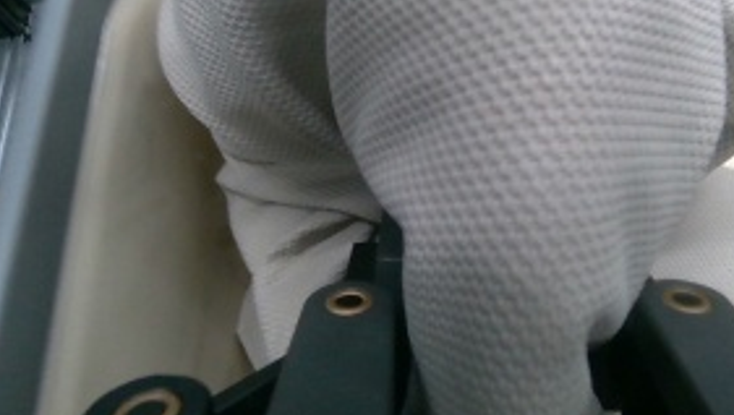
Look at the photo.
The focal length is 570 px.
Is it the spot at pixel (69, 293) or the spot at pixel (22, 16) that's farther from the camera?
The spot at pixel (22, 16)
camera to the spot at pixel (523, 387) distance pls
(in centimeters)
6.1 centimeters
What distance separates the spot at pixel (147, 116) from the camera? (in centimeters)
11.5 centimeters
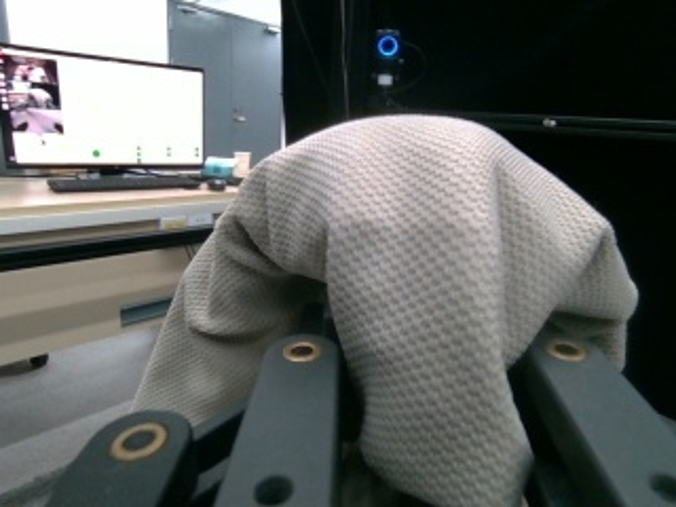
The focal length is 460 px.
Is it the spot at pixel (146, 311) or the spot at pixel (216, 315) that's farther from the camera?
The spot at pixel (146, 311)
camera to the spot at pixel (434, 486) distance pls
(in centimeters)
6.8 centimeters
What distance separates the spot at pixel (51, 446) from the camera? (in centimeters)
141.9 centimeters
